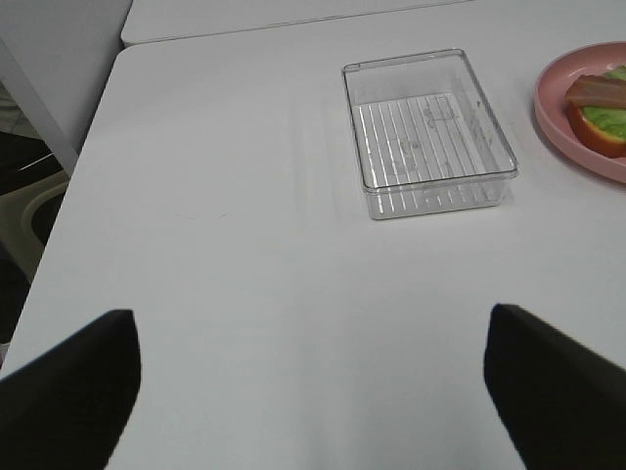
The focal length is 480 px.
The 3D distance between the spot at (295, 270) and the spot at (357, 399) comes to 12.2 centimeters.
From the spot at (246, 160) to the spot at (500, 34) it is 36.7 centimeters.
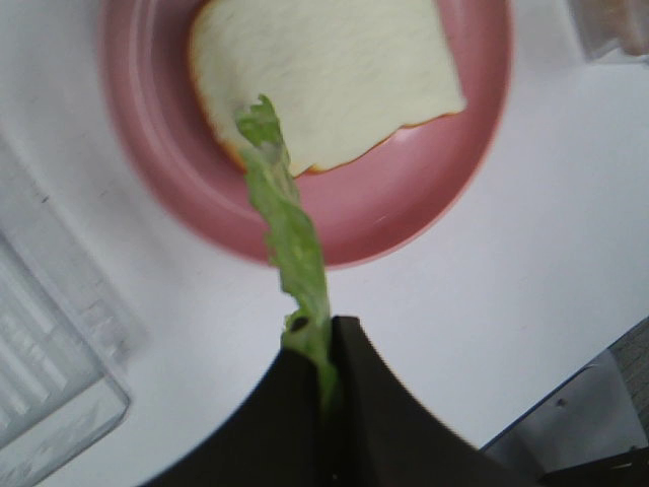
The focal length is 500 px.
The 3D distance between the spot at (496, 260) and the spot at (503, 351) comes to 6.5 centimeters.
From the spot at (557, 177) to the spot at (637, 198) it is 7.1 centimeters.
